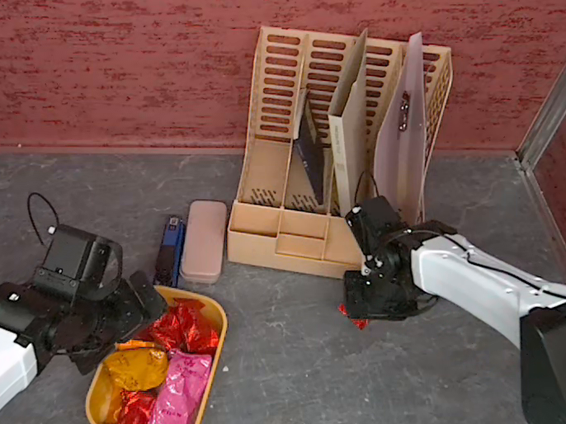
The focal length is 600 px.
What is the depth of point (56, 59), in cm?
110.2
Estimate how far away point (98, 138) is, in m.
1.264
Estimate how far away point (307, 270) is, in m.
1.049
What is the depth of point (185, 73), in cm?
112.8
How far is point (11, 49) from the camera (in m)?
1.088
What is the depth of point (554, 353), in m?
0.492
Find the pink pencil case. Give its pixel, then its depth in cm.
(205, 233), 108.0 cm
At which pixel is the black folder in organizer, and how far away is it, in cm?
(312, 148), 104.0 cm
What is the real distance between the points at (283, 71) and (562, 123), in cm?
56.3
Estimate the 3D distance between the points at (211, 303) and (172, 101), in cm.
44.1
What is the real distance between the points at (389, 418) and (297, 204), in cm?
42.5
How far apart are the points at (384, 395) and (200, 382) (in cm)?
28.9
